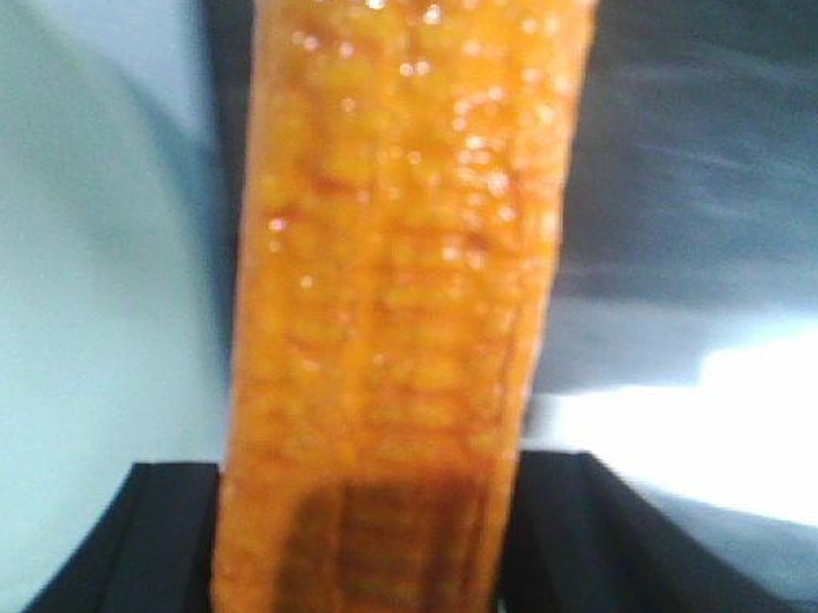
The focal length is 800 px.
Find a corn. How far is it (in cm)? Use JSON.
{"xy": [397, 304], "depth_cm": 8.5}
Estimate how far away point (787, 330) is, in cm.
16.8
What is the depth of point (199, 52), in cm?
17.4
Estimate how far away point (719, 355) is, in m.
0.171
